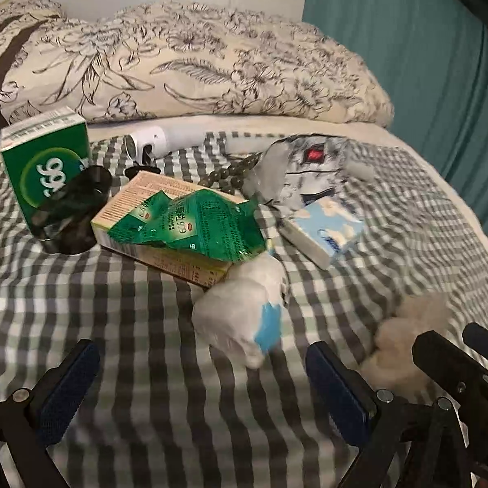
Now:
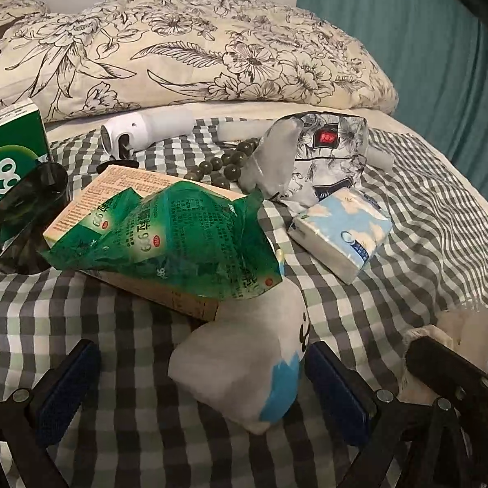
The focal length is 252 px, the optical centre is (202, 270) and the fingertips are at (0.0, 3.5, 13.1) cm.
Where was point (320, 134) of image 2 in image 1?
[308, 152]
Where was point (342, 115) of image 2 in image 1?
[328, 136]
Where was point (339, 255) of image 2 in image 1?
[316, 246]
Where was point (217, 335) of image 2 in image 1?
[227, 289]
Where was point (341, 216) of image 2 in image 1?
[320, 218]
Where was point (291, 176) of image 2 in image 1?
[283, 186]
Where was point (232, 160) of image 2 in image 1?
[237, 172]
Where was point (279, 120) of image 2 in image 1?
[274, 143]
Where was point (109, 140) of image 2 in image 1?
[134, 149]
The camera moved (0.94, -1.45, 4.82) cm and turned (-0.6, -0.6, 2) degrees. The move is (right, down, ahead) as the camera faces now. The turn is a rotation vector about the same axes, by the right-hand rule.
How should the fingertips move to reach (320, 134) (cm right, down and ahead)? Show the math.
Match in image 1: (308, 152)
Lens distortion: too large to triangulate
Depth by eye: about 16.1 cm
Right of the camera: about 9.3 cm
Down from the camera: about -10.8 cm
Offset = (right, down, depth) - fingertips = (9.3, -10.8, 16.1) - (0.0, 3.5, 13.1) = (9.3, -14.3, 3.0) cm
Would the fingertips close on that exact spot? no
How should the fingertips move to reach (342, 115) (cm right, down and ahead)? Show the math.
Match in image 1: (328, 136)
Lens distortion: too large to triangulate
Depth by eye: about 15.8 cm
Right of the camera: about 11.8 cm
Down from the camera: about -13.1 cm
Offset = (right, down, depth) - fingertips = (11.8, -13.1, 15.8) - (0.0, 3.5, 13.1) = (11.8, -16.6, 2.7) cm
Would the fingertips close on that exact spot? no
